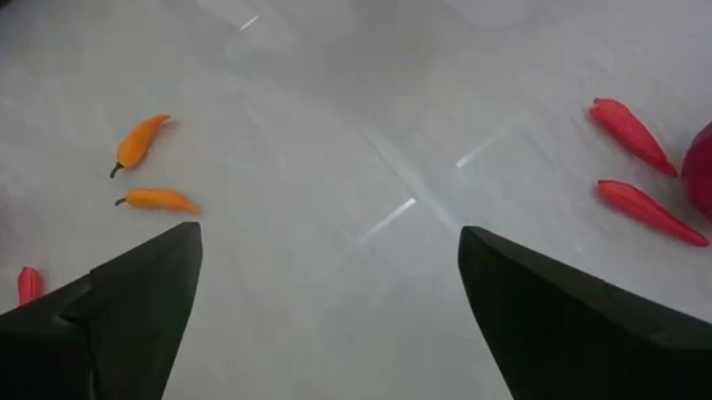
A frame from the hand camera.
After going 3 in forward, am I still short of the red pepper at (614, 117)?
yes
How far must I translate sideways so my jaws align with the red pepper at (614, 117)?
17.9 cm to the right
